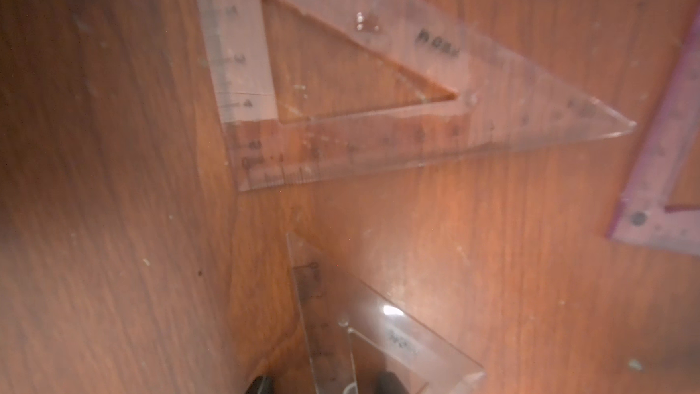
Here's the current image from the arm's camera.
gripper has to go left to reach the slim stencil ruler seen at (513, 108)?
no
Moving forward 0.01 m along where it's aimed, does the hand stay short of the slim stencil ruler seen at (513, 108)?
yes
